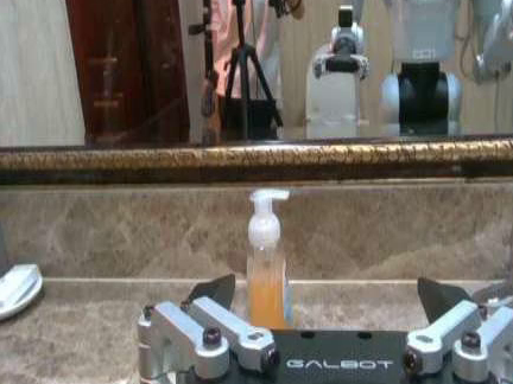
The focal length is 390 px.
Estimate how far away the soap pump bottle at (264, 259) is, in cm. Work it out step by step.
Physical size ~ 4.6 cm
Edge pixels: (247, 260), (283, 259)
Size in the image = sqrt((283 - 247)**2 + (260 - 259)**2) = 36 px
Depth = focal length * physical size / size in the image = 390 * 4.6 / 36 = 49.8 cm
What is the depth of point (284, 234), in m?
0.575
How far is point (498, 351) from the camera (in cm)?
12.5
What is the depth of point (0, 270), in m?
0.613
